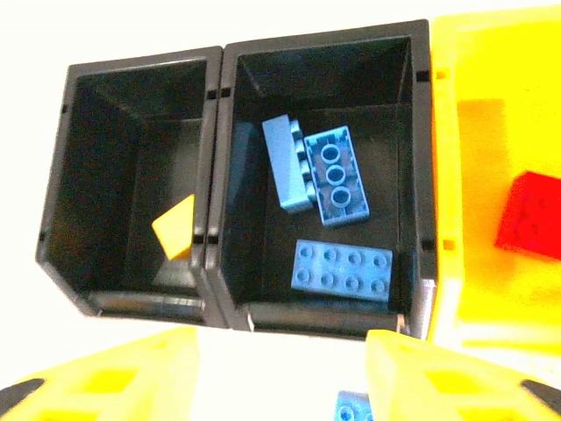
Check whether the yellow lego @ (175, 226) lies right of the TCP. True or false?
false
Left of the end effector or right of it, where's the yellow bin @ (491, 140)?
Pretty sure it's right.
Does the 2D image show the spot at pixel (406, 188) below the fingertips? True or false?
False.
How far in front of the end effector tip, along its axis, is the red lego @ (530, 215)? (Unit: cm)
11.8 cm along the approach axis.
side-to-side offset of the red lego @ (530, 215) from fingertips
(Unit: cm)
It's 14.8 cm right.
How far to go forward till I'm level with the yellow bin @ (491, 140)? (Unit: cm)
16.7 cm forward.
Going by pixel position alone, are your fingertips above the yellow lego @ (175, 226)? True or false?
False.
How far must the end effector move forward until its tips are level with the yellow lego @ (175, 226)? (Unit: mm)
151 mm from the fingertips.
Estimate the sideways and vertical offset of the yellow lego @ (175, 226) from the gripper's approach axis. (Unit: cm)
Move the gripper 7.8 cm left and 4.1 cm down.
